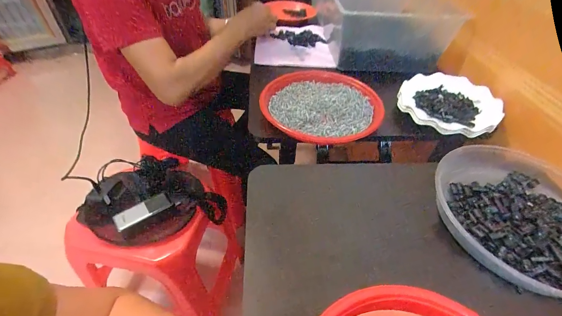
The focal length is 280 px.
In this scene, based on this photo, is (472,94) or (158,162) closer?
(472,94)

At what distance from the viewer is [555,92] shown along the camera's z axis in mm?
704

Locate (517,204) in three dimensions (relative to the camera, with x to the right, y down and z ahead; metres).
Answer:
(0.330, 0.065, 0.385)

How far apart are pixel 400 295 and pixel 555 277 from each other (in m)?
0.198

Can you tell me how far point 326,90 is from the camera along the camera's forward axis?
624 millimetres

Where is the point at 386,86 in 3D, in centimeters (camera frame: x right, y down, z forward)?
(31.3, -21.3, 82.1)

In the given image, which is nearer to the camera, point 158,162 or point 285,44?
point 158,162

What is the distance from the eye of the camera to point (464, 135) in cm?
50.4

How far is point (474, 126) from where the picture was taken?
0.509 m

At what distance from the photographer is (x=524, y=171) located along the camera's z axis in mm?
446

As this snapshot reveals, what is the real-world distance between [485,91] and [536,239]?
354 millimetres

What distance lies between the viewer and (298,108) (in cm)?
55.6

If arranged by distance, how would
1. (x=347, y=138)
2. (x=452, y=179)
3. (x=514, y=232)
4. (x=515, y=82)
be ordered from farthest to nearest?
(x=515, y=82), (x=347, y=138), (x=452, y=179), (x=514, y=232)

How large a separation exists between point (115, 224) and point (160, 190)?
12.9cm

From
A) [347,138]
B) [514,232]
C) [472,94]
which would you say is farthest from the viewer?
[472,94]

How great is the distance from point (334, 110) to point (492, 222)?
1.047ft

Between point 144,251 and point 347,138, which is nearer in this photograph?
point 347,138

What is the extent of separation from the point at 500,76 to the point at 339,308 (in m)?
0.791

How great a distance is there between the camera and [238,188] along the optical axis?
73.7 cm

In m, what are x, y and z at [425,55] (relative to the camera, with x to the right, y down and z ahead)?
(0.394, -0.278, 0.752)

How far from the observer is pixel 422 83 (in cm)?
61.2

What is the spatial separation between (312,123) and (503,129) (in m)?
0.378

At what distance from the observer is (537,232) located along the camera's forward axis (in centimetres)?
35.1
